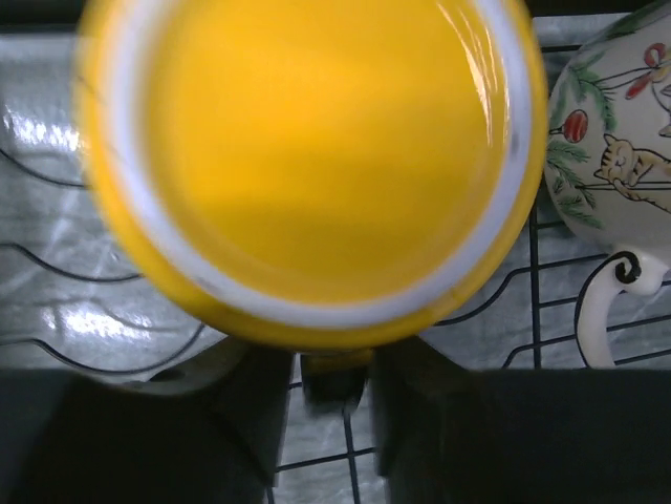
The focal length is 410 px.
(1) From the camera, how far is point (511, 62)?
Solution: 8.8 cm.
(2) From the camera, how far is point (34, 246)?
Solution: 16.3 cm.
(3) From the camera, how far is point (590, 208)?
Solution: 15.5 cm.
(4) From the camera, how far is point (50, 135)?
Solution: 15.8 cm.
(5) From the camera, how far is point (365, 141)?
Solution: 8.9 cm.
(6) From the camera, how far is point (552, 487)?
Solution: 2.8 cm.
